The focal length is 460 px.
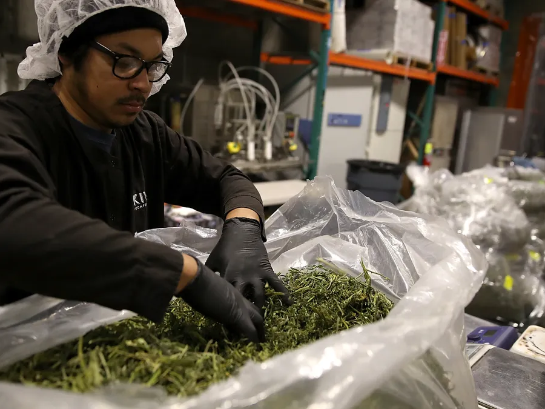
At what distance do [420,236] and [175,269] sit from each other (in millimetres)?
602

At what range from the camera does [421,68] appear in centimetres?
394

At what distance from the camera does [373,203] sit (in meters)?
1.14

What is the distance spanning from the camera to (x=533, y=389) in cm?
100

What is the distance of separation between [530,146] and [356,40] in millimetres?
2857

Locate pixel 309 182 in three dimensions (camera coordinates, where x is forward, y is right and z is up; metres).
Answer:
(1.22, 0.10, 0.06)

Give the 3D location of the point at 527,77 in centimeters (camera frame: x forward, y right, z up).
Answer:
(535, 287, 143)

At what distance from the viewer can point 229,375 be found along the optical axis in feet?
2.00

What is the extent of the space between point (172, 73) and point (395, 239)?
2596 mm

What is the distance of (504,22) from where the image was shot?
5185 mm

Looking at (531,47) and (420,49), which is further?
(531,47)

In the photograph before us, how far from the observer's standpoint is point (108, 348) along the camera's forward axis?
2.02 ft

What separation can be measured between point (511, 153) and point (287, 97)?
2517 millimetres

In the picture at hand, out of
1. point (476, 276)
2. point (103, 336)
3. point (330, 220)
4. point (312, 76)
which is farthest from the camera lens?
point (312, 76)

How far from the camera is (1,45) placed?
8.11ft

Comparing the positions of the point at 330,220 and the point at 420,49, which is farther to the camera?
the point at 420,49

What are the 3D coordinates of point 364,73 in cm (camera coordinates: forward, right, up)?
(342, 67, 96)

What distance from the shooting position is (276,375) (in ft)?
1.77

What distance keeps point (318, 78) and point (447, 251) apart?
2325 mm

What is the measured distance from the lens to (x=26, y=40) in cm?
243

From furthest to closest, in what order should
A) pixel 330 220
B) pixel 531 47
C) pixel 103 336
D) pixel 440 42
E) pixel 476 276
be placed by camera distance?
pixel 531 47
pixel 440 42
pixel 330 220
pixel 476 276
pixel 103 336

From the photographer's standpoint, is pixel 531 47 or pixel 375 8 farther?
pixel 531 47

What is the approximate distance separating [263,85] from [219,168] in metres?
2.45
